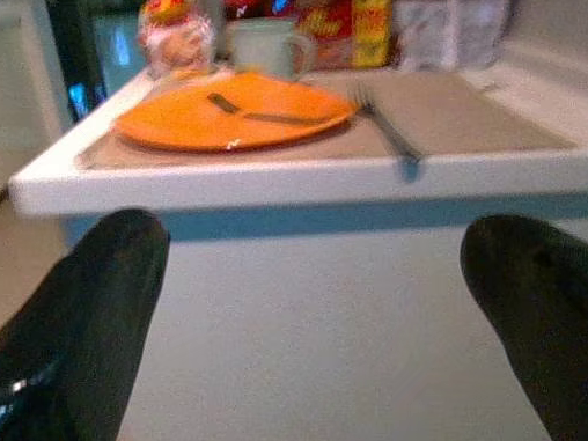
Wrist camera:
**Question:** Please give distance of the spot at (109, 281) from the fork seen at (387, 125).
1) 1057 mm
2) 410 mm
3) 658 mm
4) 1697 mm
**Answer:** 2)

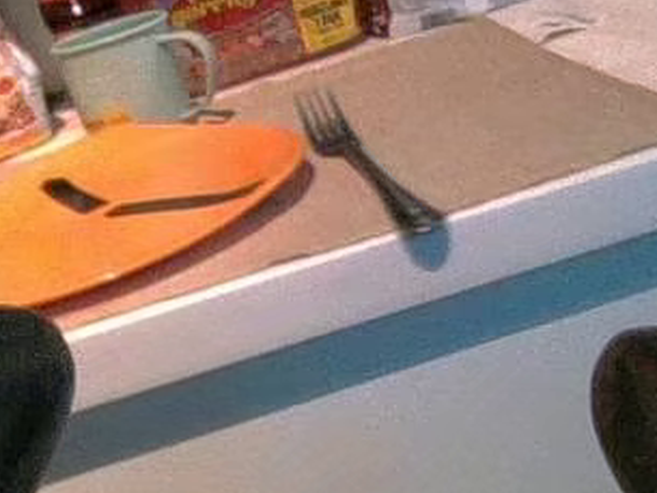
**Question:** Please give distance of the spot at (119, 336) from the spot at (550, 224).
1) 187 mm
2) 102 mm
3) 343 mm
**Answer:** 1)

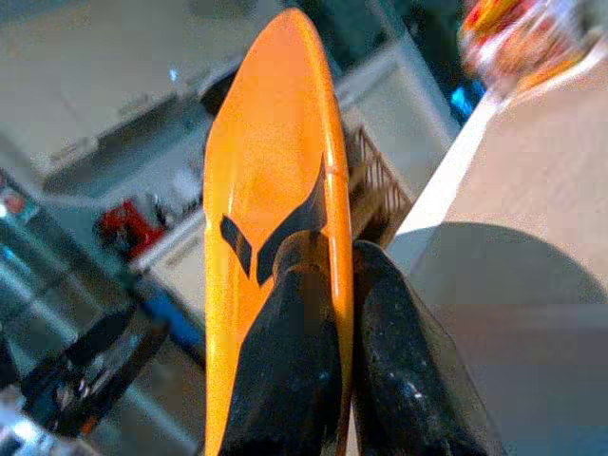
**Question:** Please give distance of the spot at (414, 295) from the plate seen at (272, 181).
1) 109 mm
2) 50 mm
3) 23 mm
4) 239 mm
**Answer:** 1)

